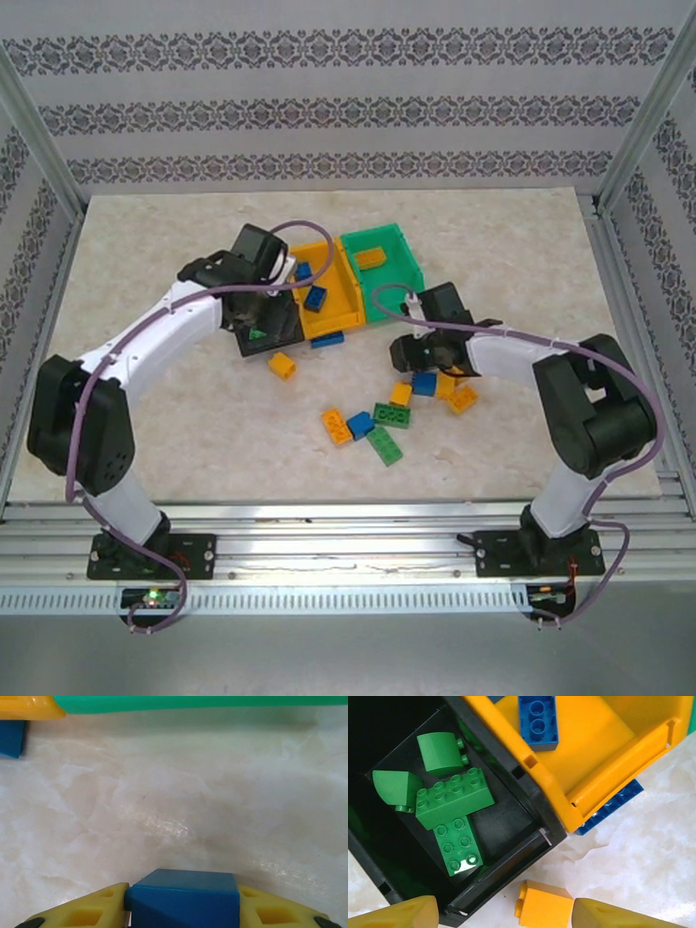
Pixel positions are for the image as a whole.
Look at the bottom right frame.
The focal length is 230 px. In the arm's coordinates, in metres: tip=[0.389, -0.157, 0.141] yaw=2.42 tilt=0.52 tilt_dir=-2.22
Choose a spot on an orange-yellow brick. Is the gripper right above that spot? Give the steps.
Orange-yellow brick: pixel (545, 907)
Spot straight below the gripper: (509, 874)
Gap right in the image ~ 0.030 m
Gap up in the image ~ -0.026 m
Image right, in the arm's axes = (cos(yaw), sin(yaw)) = (cos(2.42), sin(2.42)) = (-0.751, 0.661)
Image up, in the arm's axes = (-sin(yaw), cos(yaw)) = (-0.661, -0.751)
Move = gap right * image right + gap up * image up = 0.030 * (-0.751, 0.661) + (-0.026) * (-0.661, -0.751) = (-0.005, 0.039) m
Goal = tip + move = (0.389, -0.157) + (-0.005, 0.039) = (0.384, -0.118) m
Length of the move = sqrt((-0.005)**2 + 0.039**2) = 0.039 m
Lined up (within 0.02 m)? 0.039 >= 0.02, so no
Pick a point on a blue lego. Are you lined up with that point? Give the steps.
Blue lego: pixel (538, 716)
Spot straight below the gripper: (509, 874)
Gap right in the image ~ 0.025 m
Gap up in the image ~ 0.131 m
Image right, in the arm's axes = (cos(yaw), sin(yaw)) = (cos(2.42), sin(2.42)) = (-0.751, 0.661)
Image up, in the arm's axes = (-sin(yaw), cos(yaw)) = (-0.661, -0.751)
Move = gap right * image right + gap up * image up = 0.025 * (-0.751, 0.661) + 0.131 * (-0.661, -0.751) = (-0.105, -0.082) m
Goal = tip + move = (0.389, -0.157) + (-0.105, -0.082) = (0.284, -0.239) m
Length of the move = sqrt((-0.105)**2 + (-0.082)**2) = 0.133 m
Lined up (within 0.02 m)? 0.133 >= 0.02, so no
